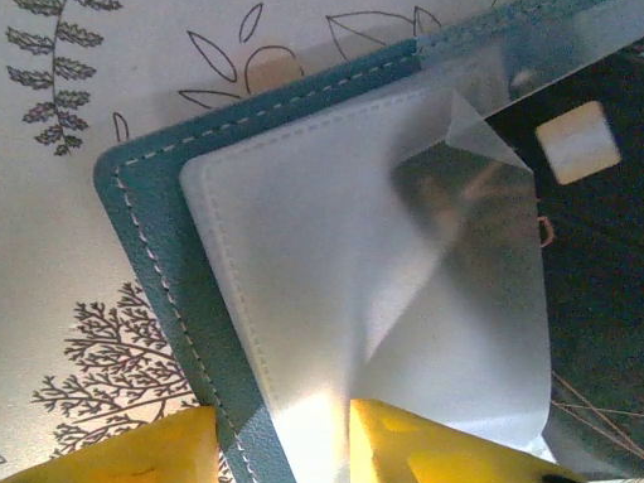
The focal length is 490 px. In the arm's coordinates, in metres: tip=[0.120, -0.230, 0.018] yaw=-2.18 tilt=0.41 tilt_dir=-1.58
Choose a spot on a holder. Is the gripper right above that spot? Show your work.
Holder: pixel (150, 235)
Spot straight below the gripper: (283, 427)
Error right in the image ~ -0.022 m
Error up in the image ~ 0.039 m
Image right, in the arm's axes = (cos(yaw), sin(yaw)) = (cos(-2.18), sin(-2.18)) = (-0.572, -0.820)
Image up, in the arm's axes = (-sin(yaw), cos(yaw)) = (0.820, -0.572)
Move = error right * image right + error up * image up = -0.022 * (-0.572, -0.820) + 0.039 * (0.820, -0.572) = (0.045, -0.004) m
Goal = tip + move = (0.120, -0.230) + (0.045, -0.004) = (0.165, -0.234) m
Length of the move = sqrt(0.045**2 + (-0.004)**2) = 0.045 m
Lined up (within 0.02 m)? 0.045 >= 0.02, so no
